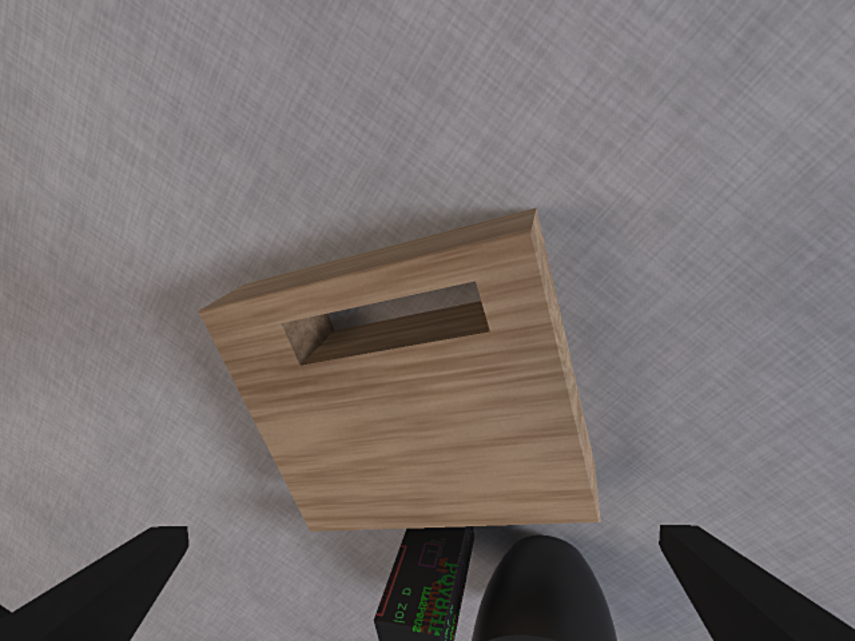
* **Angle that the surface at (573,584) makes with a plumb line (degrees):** 9
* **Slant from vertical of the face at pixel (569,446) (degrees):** 90
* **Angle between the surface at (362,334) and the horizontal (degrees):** 90
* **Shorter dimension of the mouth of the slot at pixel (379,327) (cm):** 1.5
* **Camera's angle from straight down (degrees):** 29
